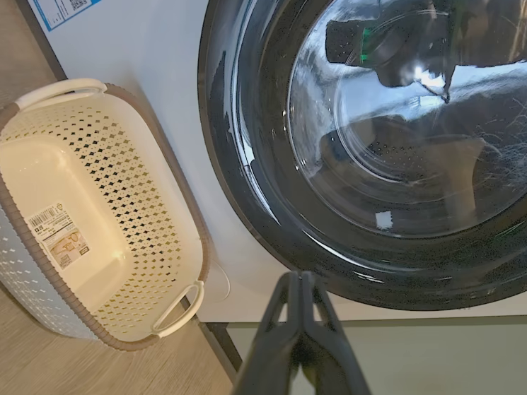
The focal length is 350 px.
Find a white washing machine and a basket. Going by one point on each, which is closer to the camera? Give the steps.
White washing machine: at (464, 147), depth ~ 38.7 cm
Basket: at (74, 207), depth ~ 49.3 cm
Comparison: 38.7 < 49.3
Answer: white washing machine
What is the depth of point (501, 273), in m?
0.40
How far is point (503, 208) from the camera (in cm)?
39.9
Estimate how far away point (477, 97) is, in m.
0.36
